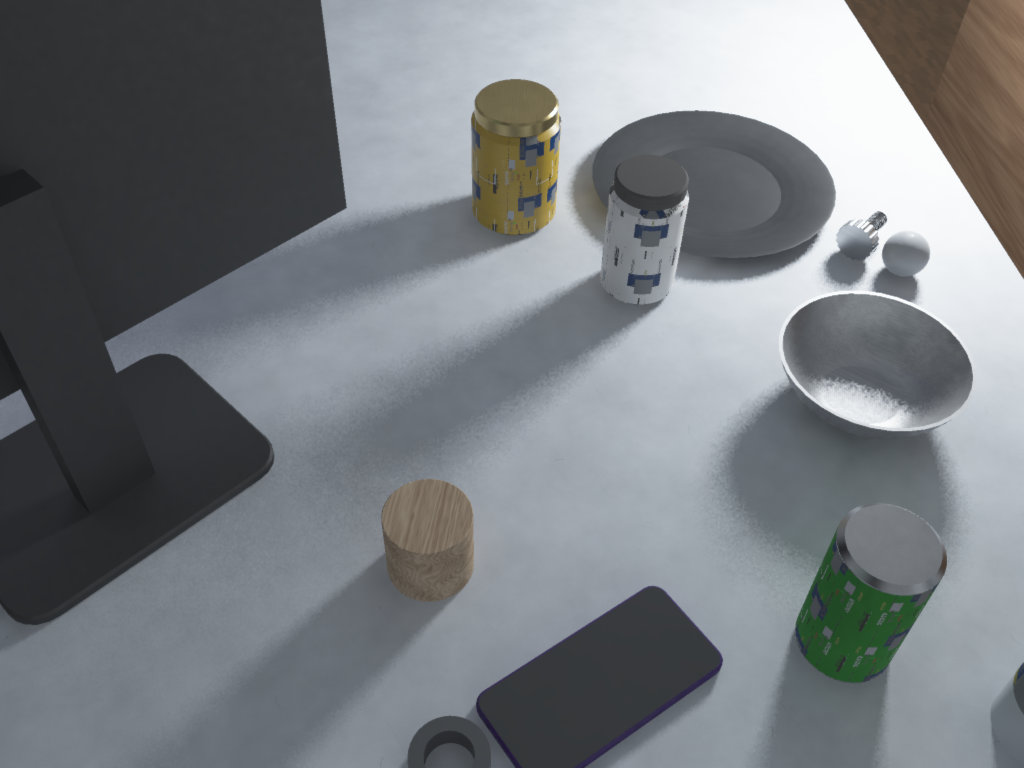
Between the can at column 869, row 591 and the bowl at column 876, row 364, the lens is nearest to the can.
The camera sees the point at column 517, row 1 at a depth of 131.5 cm.
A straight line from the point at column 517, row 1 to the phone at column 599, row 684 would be 93.7 cm long.
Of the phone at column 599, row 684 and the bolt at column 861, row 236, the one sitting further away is the bolt.
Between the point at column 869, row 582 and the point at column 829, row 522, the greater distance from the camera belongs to the point at column 829, row 522.
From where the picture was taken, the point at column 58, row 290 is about 63.4 cm away.
